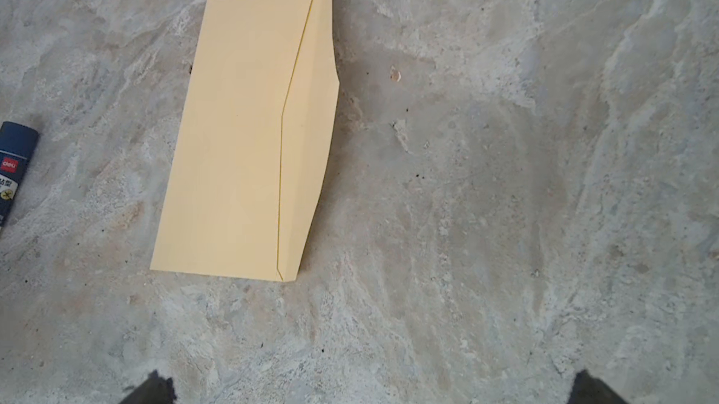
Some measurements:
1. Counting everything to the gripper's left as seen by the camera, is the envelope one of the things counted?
yes
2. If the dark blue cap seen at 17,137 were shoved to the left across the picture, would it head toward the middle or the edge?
the edge
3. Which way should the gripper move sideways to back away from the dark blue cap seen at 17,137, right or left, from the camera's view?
right
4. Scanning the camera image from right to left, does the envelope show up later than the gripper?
yes
